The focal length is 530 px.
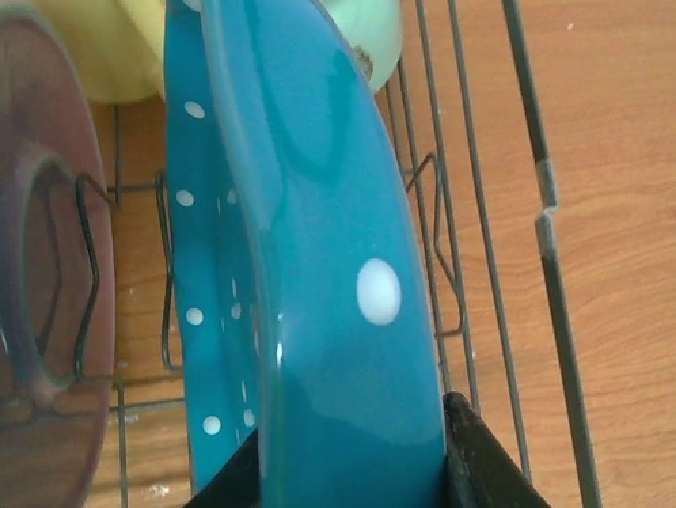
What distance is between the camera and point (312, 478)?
2.58 inches

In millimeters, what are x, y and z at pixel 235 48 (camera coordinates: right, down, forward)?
(-14, -28, 72)

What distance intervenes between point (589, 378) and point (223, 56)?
320mm

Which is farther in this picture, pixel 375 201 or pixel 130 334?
pixel 130 334

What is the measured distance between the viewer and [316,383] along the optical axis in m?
0.063

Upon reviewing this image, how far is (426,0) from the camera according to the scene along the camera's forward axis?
35.2cm

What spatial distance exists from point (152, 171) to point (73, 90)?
9.1cm

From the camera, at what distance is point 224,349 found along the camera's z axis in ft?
0.670

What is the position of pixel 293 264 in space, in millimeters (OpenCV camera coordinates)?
(-5, 1, 63)

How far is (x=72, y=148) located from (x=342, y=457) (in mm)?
187

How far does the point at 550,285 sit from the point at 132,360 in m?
0.244

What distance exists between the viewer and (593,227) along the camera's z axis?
34.2 centimetres

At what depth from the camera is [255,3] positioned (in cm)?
7.7

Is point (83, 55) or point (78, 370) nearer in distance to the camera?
point (78, 370)

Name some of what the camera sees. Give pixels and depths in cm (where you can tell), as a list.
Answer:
- teal dotted plate (326, 261): 6.4 cm
- pink dotted plate (14, 275)
- dish rack (550, 222): 33.3 cm

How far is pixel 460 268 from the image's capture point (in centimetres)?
31.9

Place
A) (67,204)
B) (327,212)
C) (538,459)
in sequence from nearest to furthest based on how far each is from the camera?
(327,212) < (67,204) < (538,459)

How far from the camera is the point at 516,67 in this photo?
35.5cm
